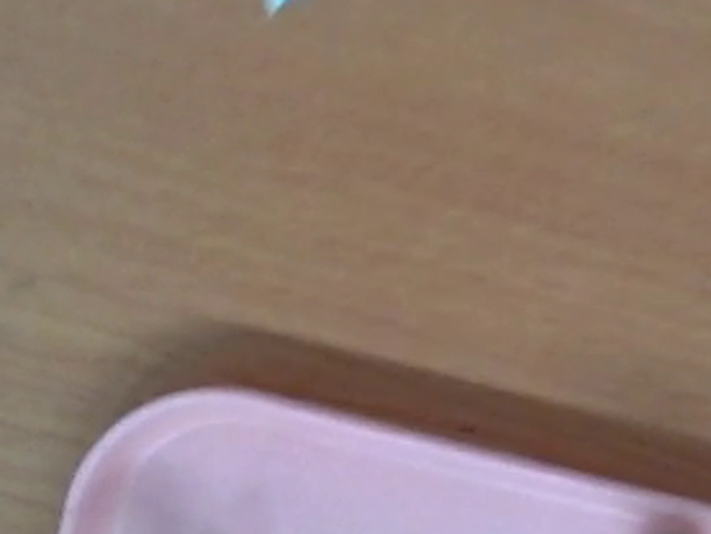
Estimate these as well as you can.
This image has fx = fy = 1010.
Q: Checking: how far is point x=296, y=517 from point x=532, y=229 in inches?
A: The distance is about 3.3 inches.
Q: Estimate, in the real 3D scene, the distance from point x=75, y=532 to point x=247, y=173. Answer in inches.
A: I'd say 3.5 inches.
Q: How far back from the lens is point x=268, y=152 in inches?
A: 9.1 inches or so.
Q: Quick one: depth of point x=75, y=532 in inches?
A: That's 9.2 inches.
